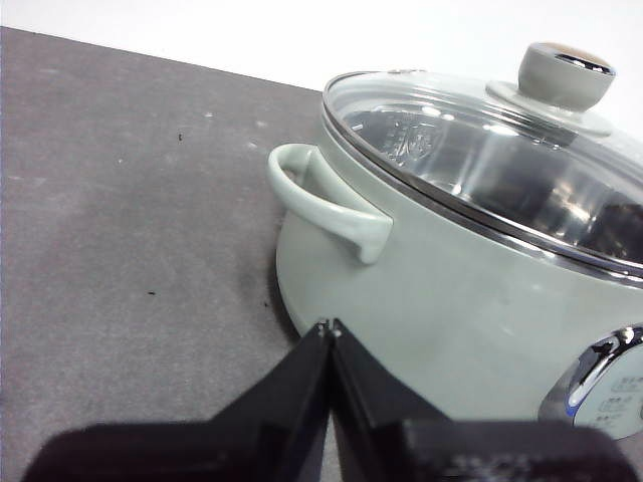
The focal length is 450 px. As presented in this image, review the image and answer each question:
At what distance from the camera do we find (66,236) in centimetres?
32.7

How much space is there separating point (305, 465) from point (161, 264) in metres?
0.264

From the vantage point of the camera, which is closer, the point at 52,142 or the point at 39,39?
the point at 52,142

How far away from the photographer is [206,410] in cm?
24.7

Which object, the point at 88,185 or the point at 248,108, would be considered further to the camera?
the point at 248,108

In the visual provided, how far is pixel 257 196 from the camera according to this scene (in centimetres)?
43.5

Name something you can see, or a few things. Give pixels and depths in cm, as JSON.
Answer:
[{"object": "side handle", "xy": [332, 206], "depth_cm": 20.3}]

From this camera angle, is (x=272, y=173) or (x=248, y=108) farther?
(x=248, y=108)

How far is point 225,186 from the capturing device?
1.433 ft

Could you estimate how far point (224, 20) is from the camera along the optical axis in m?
0.697

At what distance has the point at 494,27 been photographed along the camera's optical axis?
2.531 ft

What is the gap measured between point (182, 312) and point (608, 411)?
24.3 centimetres

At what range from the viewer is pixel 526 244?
0.178 meters

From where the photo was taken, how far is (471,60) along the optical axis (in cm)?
80.2

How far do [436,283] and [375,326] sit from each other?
0.044 m

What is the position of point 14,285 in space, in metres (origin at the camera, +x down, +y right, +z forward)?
(0.027, -0.193, 0.280)

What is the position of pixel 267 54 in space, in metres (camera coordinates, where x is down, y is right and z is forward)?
(-0.302, -0.099, 0.739)

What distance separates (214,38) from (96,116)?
0.294 meters
